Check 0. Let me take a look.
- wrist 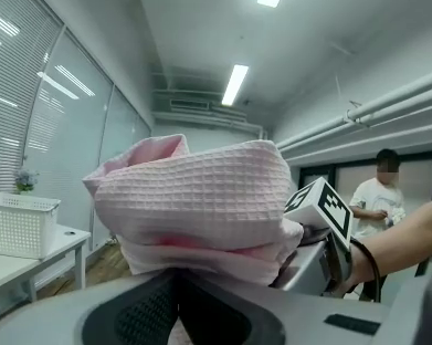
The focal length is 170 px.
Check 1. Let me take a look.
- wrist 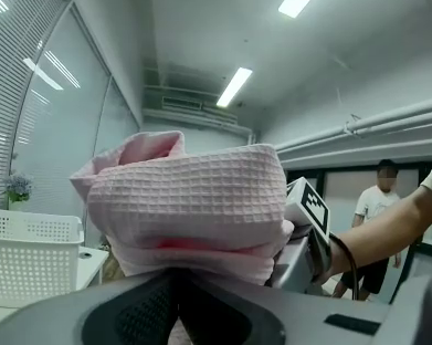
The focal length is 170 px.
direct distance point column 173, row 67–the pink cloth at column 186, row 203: 11.5 feet
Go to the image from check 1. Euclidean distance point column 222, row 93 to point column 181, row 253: 9.9 feet
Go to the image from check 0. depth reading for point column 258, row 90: 11.4 feet
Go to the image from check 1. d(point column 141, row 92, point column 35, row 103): 9.6 feet
